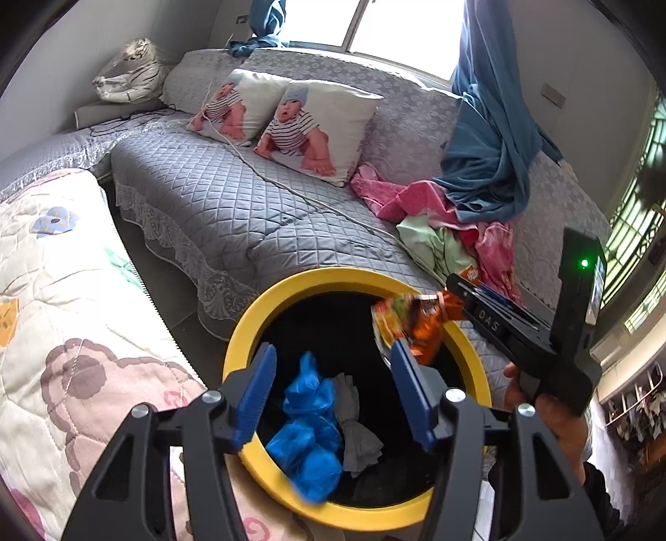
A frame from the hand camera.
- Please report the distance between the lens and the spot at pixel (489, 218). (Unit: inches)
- 21.6 inches.
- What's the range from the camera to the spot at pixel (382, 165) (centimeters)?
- It's roughly 84.8 centimeters from the lens.
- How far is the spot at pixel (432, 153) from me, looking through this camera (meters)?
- It's about 0.750 meters away.
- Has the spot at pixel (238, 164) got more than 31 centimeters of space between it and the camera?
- Yes.
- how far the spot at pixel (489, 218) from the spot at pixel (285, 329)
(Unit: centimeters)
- About 56.9 centimeters apart.
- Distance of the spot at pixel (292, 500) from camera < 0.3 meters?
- Yes.
